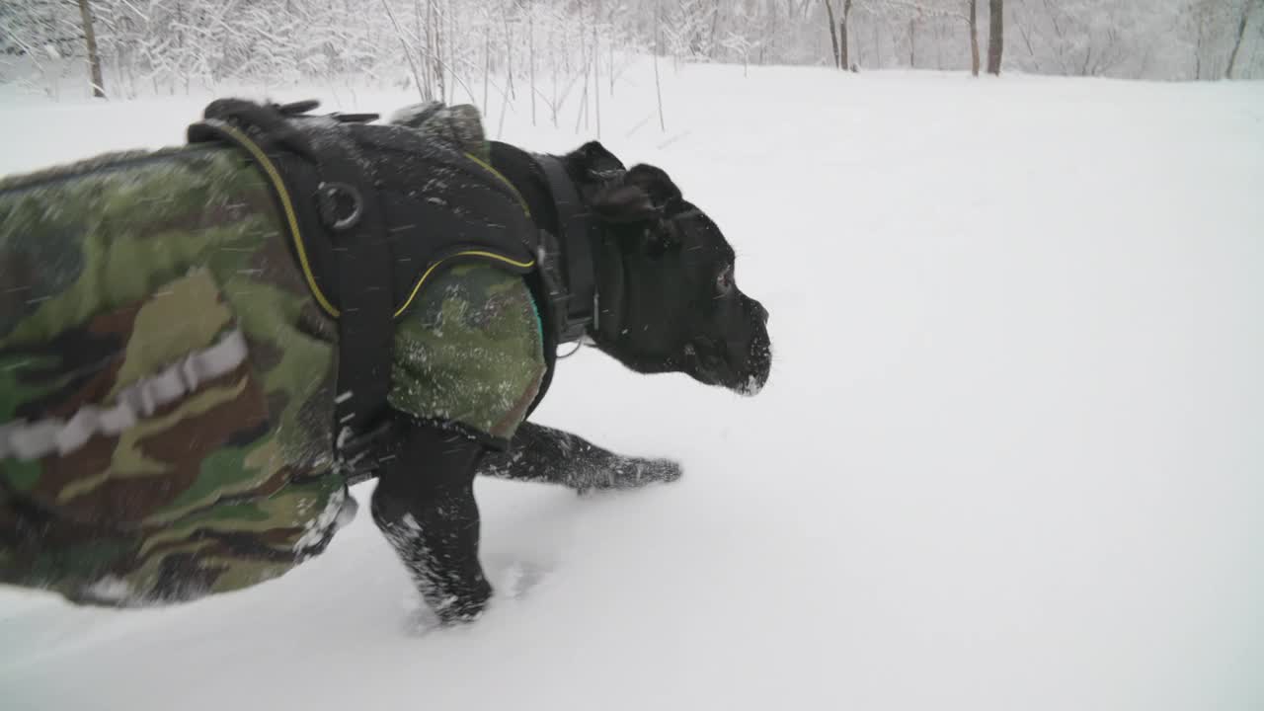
Please verify whether the lens is less than 190 cm from the black collar at [561, 246]. Reply YES or NO.
=> YES.
How far into the scene is the harness strap at [355, 270], counting from the camera, in cm? Leave out the unit.
=> 63.2
Looking at this photo, is the black dog harness at [382, 241] or the surface at [727, 353] farther from where the picture was taken?
=> surface at [727, 353]
How far does the surface at [320, 471] lie from the point of view of this shot, in cm? Leave out the unit.
=> 68.6
What's the straight distance from the surface at [47, 264] over to the black collar at [561, 246], in cm? Leave out the unit.
=> 40.6
From the camera, how far is the surface at [439, 373], in cm? Leave out the unit.
=> 66.9
Distance of the surface at [47, 264] from the lens, in cm? Leave out the unit.
=> 53.8
How far is the harness strap at [355, 270] to the black dog harness at [382, 241], in cm? Leave out the unit.
=> 3.2
